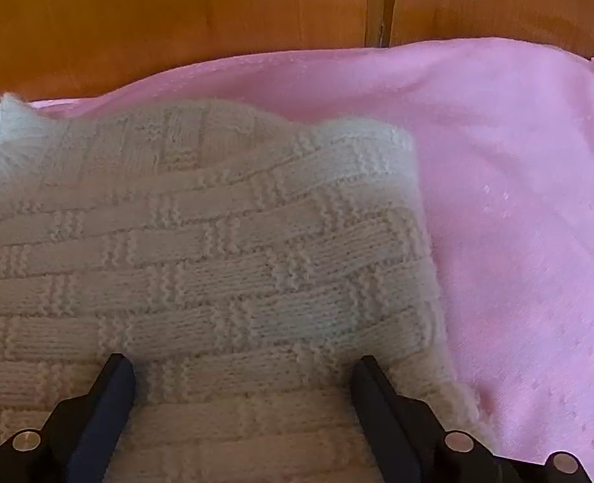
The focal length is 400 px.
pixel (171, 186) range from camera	6.0 in
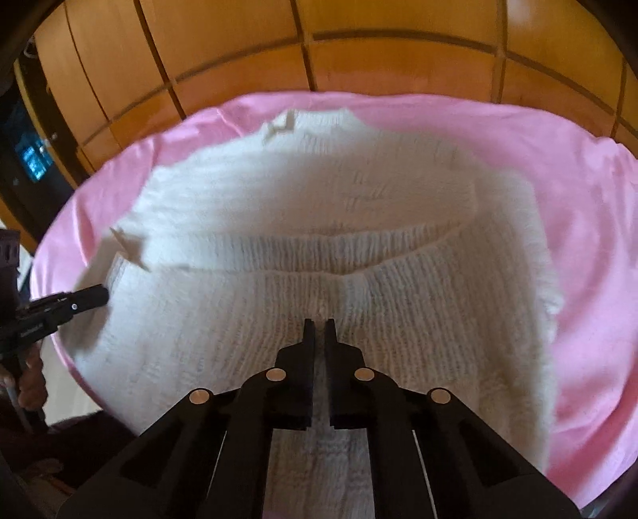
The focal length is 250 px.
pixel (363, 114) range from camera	12.0 in
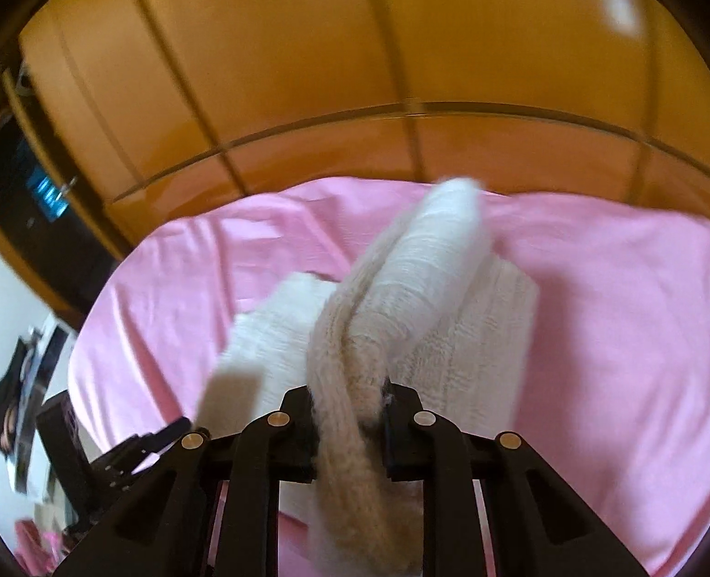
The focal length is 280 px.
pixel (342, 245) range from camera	15.1 in
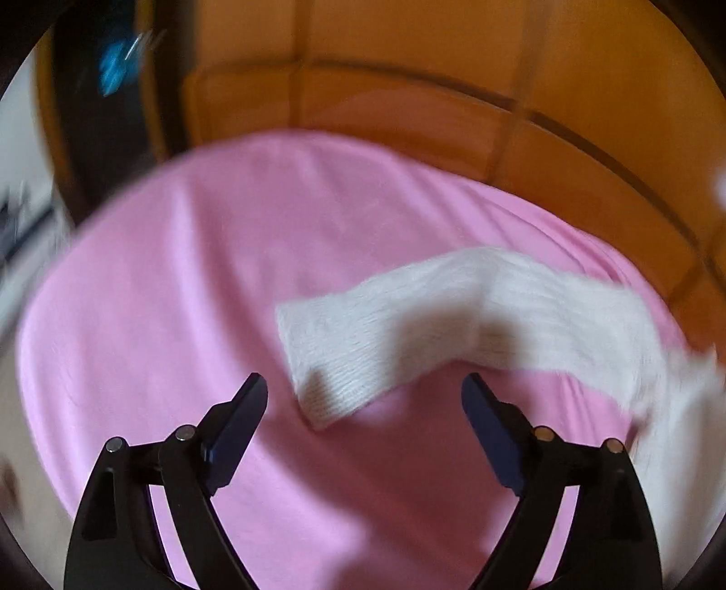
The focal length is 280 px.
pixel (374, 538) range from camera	4.0 in
